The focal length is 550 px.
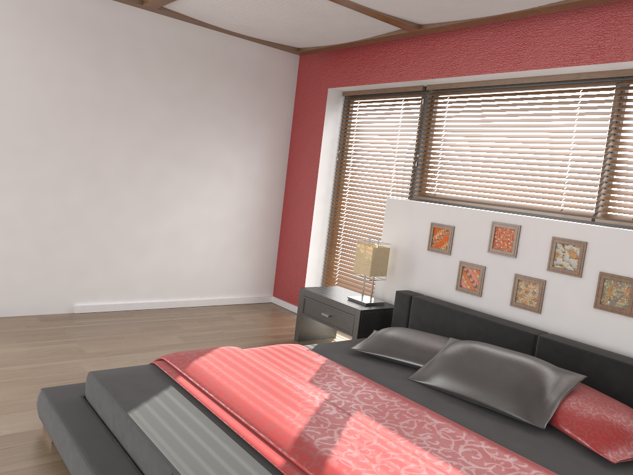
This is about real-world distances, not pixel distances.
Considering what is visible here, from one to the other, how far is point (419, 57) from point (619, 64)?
146 cm

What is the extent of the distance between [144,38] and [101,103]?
2.10ft

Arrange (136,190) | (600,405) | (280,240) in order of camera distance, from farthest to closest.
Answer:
(280,240), (136,190), (600,405)

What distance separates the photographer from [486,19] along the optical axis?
336 cm

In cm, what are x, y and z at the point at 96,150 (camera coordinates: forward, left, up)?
(428, 171, 68)

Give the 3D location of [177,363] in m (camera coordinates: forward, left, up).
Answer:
(2.55, 0.65, -0.58)

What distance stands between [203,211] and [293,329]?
133cm

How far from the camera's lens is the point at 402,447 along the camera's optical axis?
6.44ft

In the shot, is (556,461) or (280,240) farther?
(280,240)

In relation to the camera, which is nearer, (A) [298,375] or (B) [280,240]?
(A) [298,375]

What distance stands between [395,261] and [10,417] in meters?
2.64

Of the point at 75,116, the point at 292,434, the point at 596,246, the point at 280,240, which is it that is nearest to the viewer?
the point at 292,434

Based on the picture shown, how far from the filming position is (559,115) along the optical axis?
343cm

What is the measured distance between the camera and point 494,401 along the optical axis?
8.16 feet

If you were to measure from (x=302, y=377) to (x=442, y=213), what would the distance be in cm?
173

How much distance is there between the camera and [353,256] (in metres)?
4.90

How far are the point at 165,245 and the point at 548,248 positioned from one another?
3.08m

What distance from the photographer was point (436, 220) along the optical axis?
12.6 feet

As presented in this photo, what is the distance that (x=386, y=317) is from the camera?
3931mm

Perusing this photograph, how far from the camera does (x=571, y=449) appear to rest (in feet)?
7.30

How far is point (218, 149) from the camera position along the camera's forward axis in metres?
4.92

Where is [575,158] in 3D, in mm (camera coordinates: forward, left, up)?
(3374, -1592, 485)

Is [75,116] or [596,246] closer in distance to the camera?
[596,246]
